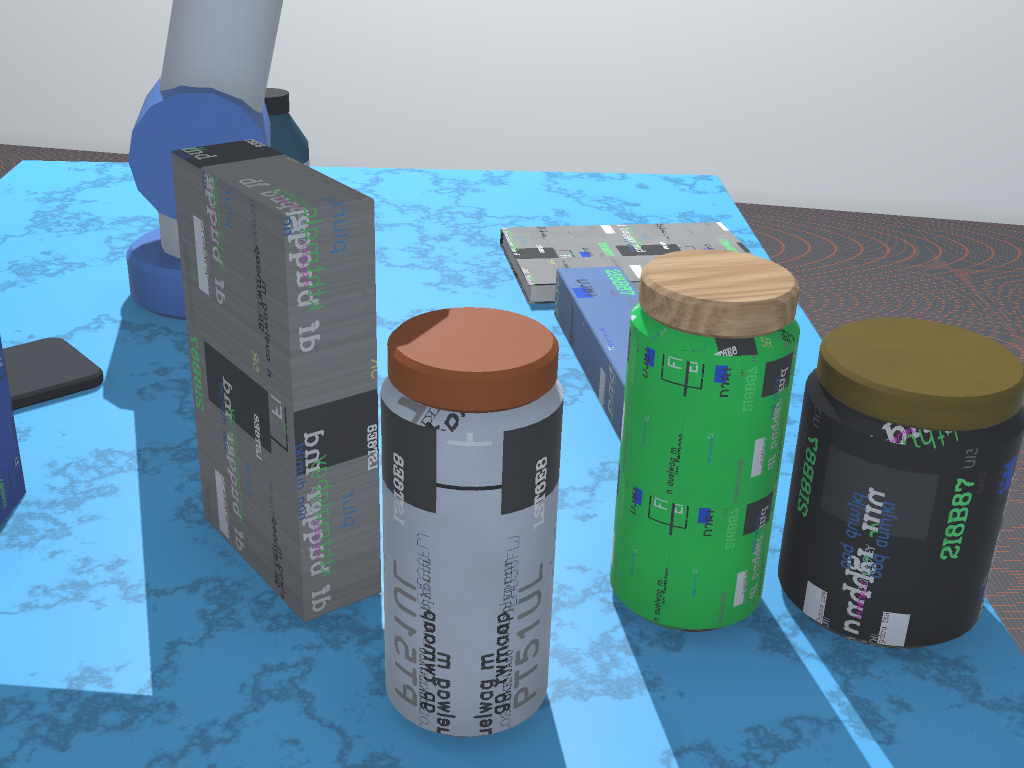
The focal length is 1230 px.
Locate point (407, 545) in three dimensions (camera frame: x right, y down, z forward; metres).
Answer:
(-0.036, 0.056, 0.429)

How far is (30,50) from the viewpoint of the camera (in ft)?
12.569

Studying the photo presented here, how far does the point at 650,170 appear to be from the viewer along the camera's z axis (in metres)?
3.667

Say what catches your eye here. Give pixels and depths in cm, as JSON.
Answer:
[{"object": "jar", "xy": [901, 480], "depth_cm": 48.1}]

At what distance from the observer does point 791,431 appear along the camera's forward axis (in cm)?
69.7

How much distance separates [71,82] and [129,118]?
0.208 m

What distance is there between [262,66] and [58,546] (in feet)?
1.152

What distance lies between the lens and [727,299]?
461 mm

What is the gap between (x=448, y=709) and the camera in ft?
1.481

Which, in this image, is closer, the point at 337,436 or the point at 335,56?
the point at 337,436

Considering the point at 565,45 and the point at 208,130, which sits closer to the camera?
the point at 208,130

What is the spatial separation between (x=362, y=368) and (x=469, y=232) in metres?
0.511

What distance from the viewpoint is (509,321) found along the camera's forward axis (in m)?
0.434

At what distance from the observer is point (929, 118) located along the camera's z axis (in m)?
3.470

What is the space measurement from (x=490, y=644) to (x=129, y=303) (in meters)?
0.491

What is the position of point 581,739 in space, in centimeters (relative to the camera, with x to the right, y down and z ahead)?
(2.6, 13.5, 46.5)

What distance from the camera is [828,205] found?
362.3 cm

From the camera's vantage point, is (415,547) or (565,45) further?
(565,45)
